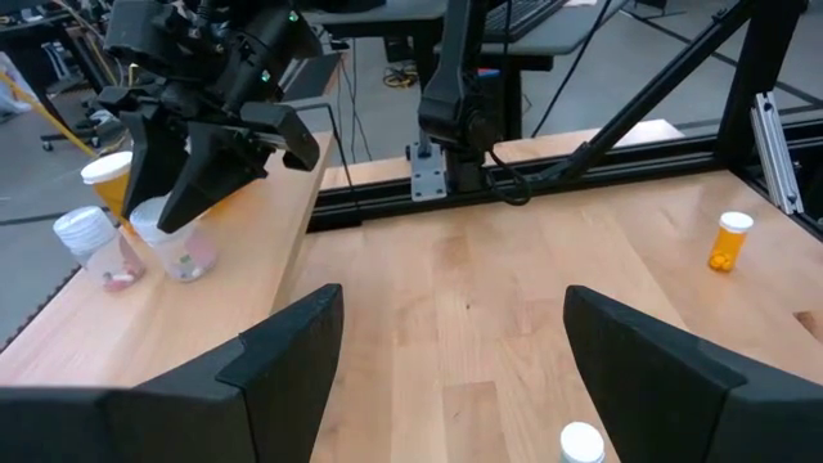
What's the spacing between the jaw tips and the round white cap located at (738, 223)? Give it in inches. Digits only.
16.7
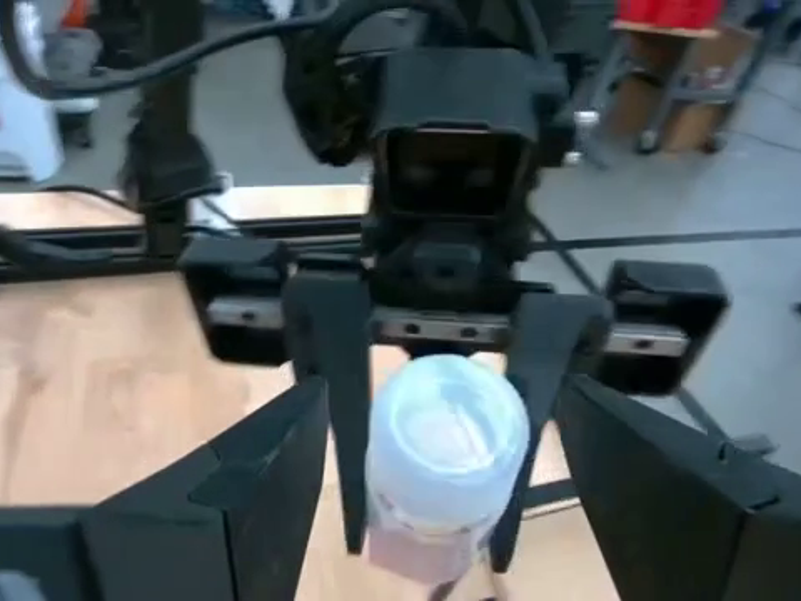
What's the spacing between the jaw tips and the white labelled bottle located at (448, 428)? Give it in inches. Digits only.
0.3
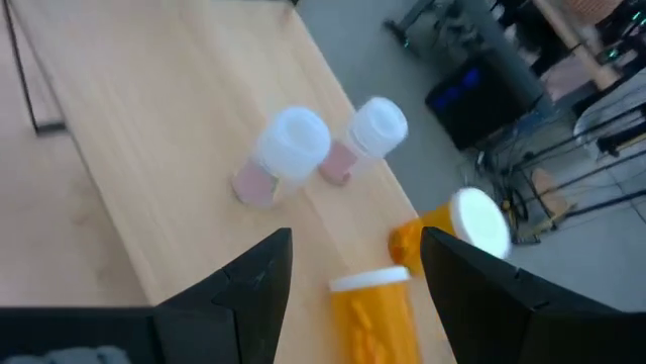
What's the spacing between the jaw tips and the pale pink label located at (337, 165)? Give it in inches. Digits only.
4.4
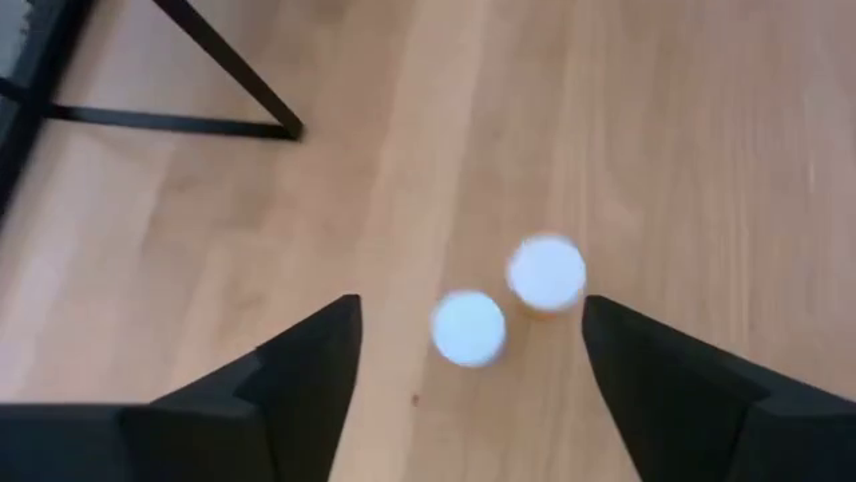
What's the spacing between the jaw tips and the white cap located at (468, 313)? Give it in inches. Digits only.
1.7
